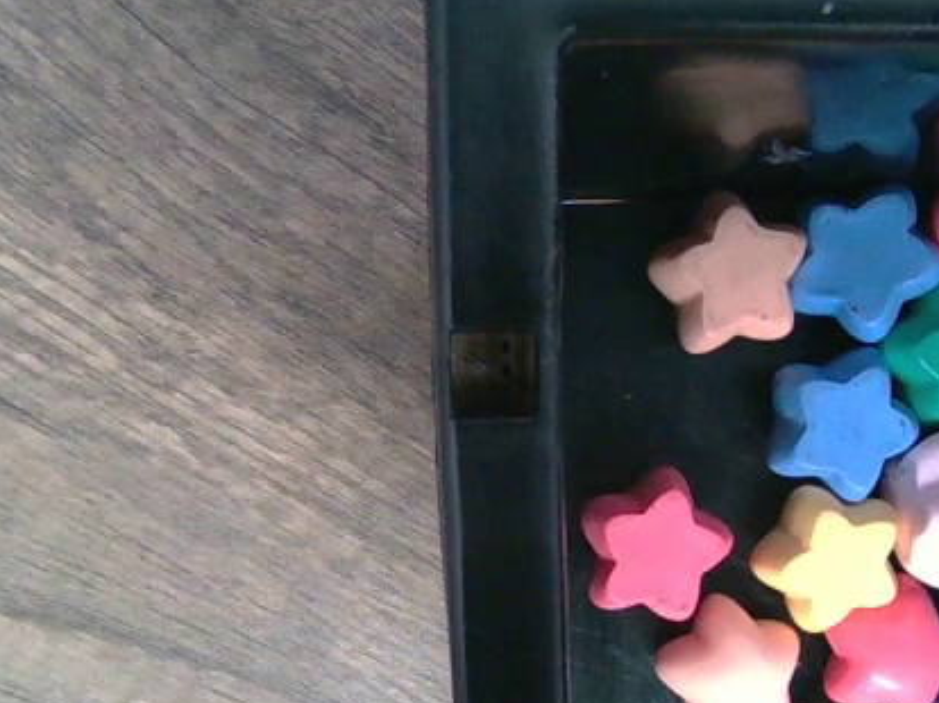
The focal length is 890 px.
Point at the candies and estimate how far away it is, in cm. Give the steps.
Location: (828, 554)
Endpoints: (823, 488), (823, 631)
Size in pixels = 631 - 488 = 143 px
True size: about 2.3 cm
Distance from the camera = focal length * true size / size in pixels = 890 * 2.3 / 143 = 14.3 cm
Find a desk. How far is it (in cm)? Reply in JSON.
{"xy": [73, 486], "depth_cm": 14.5}
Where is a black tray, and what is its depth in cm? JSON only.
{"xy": [500, 214], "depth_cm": 6.9}
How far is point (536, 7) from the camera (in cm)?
6.6
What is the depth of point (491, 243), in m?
0.069
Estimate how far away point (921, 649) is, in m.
0.141
